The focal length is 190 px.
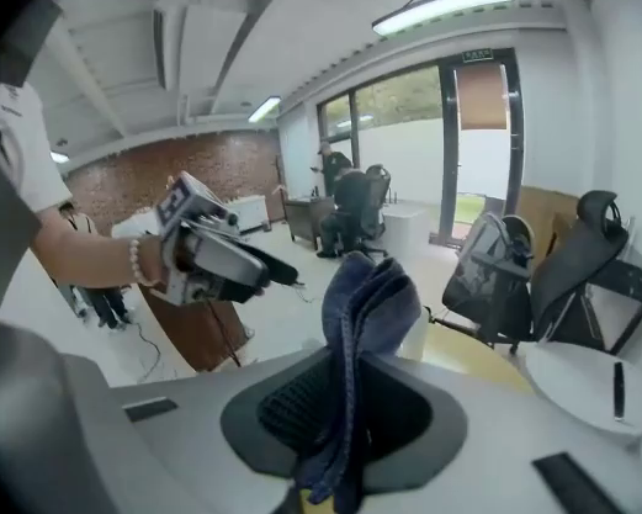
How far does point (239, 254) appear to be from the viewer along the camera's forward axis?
17.0cm

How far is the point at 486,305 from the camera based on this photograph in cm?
62.3

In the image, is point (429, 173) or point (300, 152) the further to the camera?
point (300, 152)

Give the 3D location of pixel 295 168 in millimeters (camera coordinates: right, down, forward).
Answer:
(-611, -1984, 3953)

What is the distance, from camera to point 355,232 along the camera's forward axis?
200.8 centimetres

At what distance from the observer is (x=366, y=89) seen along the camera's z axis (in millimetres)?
2255

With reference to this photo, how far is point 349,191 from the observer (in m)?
1.908

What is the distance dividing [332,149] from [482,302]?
3.546 meters

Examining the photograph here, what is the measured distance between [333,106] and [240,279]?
392.5 centimetres

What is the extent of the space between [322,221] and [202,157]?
320.1cm

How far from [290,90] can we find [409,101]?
7.315 ft

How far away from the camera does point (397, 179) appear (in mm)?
2513

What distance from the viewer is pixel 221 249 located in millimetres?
170

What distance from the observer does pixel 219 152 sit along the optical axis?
11.520ft

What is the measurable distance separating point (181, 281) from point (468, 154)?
2664 millimetres

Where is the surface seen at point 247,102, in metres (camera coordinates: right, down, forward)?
(-1.486, -2.890, 2.853)

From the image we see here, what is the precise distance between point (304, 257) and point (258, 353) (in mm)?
1505

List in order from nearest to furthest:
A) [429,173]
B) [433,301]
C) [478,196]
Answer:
[433,301], [478,196], [429,173]

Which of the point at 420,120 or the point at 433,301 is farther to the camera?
the point at 420,120

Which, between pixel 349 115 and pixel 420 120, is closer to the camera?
pixel 420 120

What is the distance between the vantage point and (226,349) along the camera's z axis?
99.4cm

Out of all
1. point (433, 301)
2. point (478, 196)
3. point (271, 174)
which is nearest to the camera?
point (433, 301)

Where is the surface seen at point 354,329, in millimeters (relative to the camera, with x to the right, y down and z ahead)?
(18, 41, 100)
